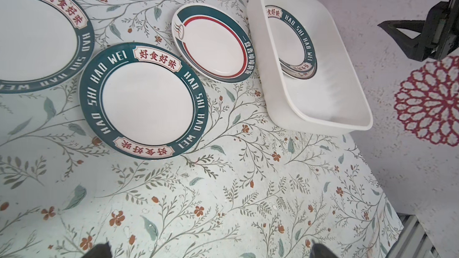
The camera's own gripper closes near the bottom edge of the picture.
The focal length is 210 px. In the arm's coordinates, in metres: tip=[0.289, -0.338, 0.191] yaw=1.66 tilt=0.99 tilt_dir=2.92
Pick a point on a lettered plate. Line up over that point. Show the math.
Lettered plate: pixel (11, 32)
Going straight down, the gripper lands at: (146, 247)
Error right in the picture ≈ -0.201 m
Error up in the picture ≈ 0.233 m
Picture right, in the arm's axes = (cos(yaw), sin(yaw)) = (cos(1.66), sin(1.66)) = (-0.089, 0.996)
Picture up, in the arm's axes = (-sin(yaw), cos(yaw)) = (-0.996, -0.089)
Move = error right × picture right + error up × picture up = -0.201 × (-0.089, 0.996) + 0.233 × (-0.996, -0.089) = (-0.214, -0.221) m
Goal = tip + move = (0.289, -0.338) + (-0.214, -0.221) = (0.075, -0.559) m
Length of the move = √((-0.214)² + (-0.221)²) = 0.308 m
Lined up to begin with (within 0.02 m)? 0.308 ≥ 0.02, so no
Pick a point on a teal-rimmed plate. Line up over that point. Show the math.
Teal-rimmed plate: pixel (213, 44)
Going straight down, the gripper lands at: (146, 247)
Error right in the picture ≈ 0.083 m
Error up in the picture ≈ 0.341 m
Picture right, in the arm's axes = (cos(yaw), sin(yaw)) = (cos(1.66), sin(1.66)) = (-0.089, 0.996)
Picture up, in the arm's axes = (-sin(yaw), cos(yaw)) = (-0.996, -0.089)
Move = error right × picture right + error up × picture up = 0.083 × (-0.089, 0.996) + 0.341 × (-0.996, -0.089) = (-0.347, 0.052) m
Goal = tip + move = (0.289, -0.338) + (-0.347, 0.052) = (-0.058, -0.286) m
Length of the move = √((-0.347)² + 0.052²) = 0.351 m
Lined up to begin with (within 0.02 m)? 0.351 ≥ 0.02, so no
